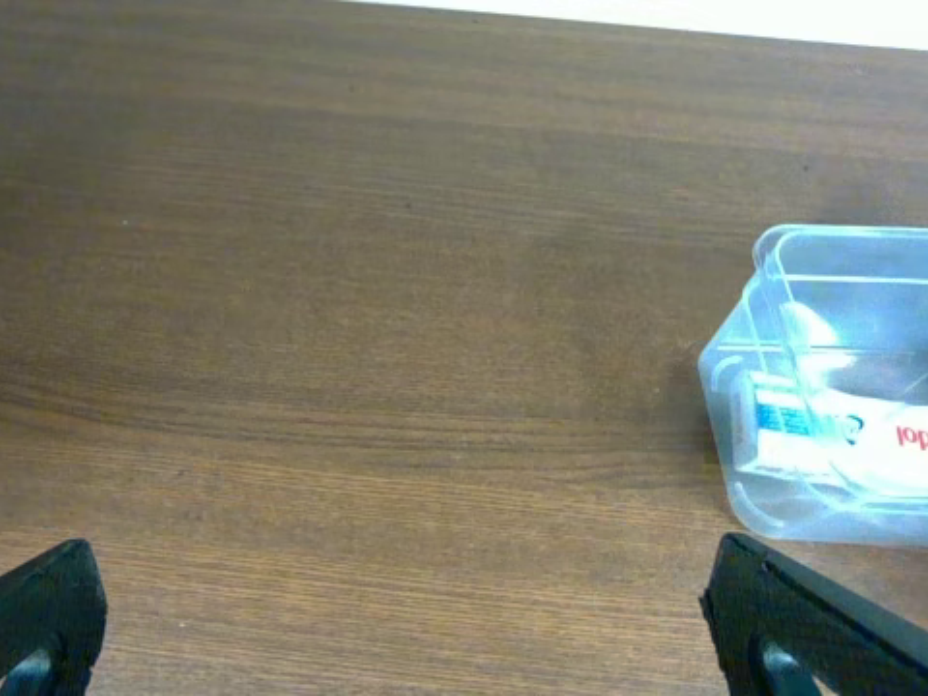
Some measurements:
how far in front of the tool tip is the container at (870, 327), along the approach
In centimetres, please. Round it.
26 cm
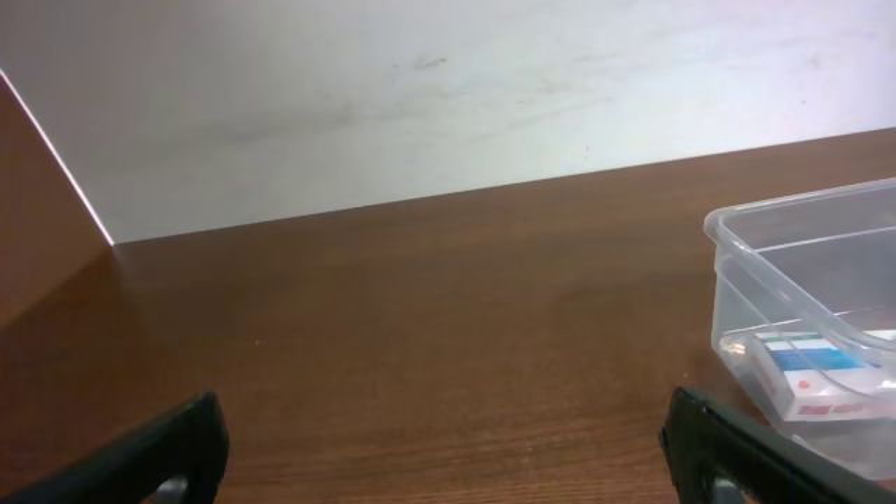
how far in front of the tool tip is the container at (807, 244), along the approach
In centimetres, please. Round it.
20 cm
